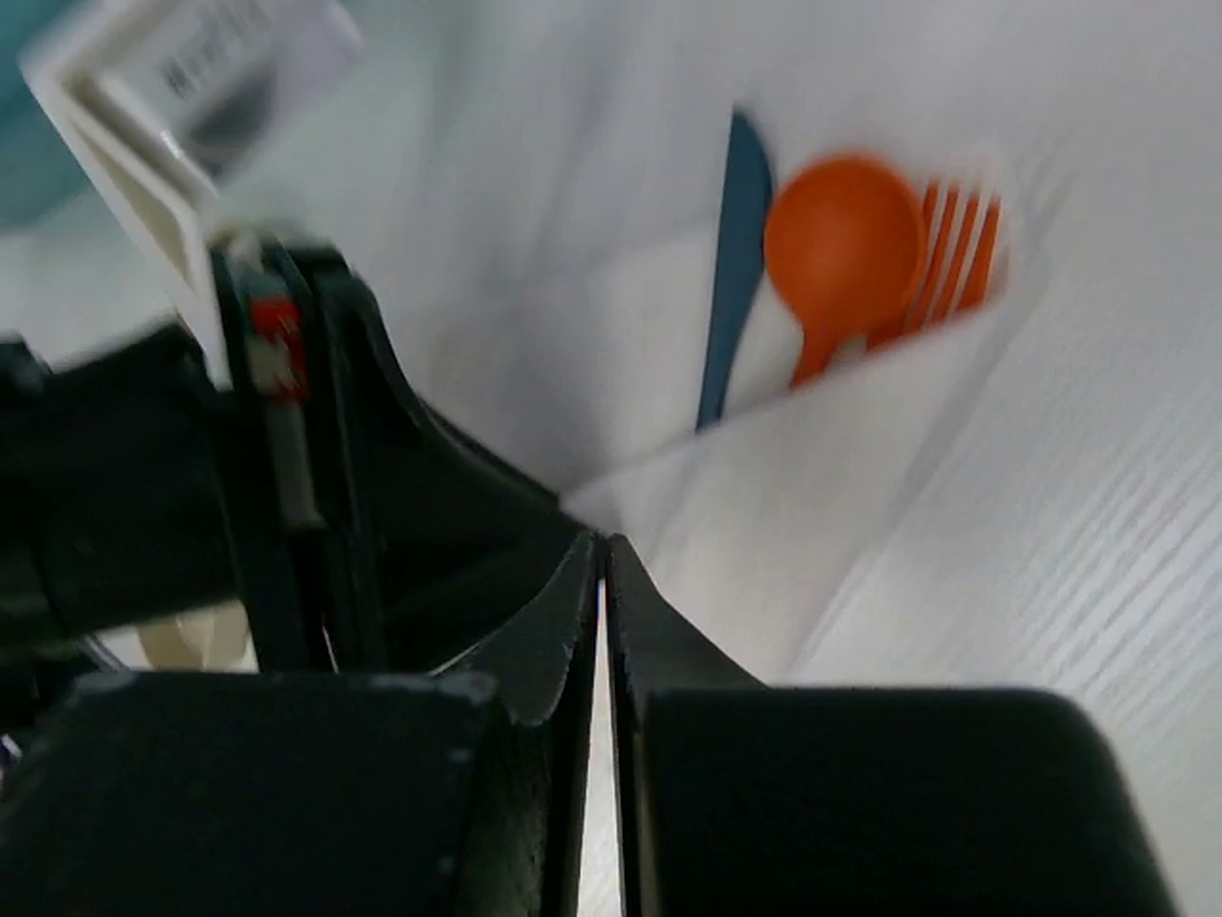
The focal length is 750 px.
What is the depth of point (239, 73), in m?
0.128
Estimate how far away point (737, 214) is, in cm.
20.3
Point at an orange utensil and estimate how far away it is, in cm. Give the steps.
Position in the image: (846, 234)
Endpoints: (829, 160), (865, 337)
Span in the image = √((865 − 829)² + (337 − 160)²) = 181 px
True span ≈ 4.5 cm
Distance from the camera = focal length × true span ÷ span in the image = 750 × 4.5 ÷ 181 = 18.6 cm
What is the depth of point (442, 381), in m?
0.257
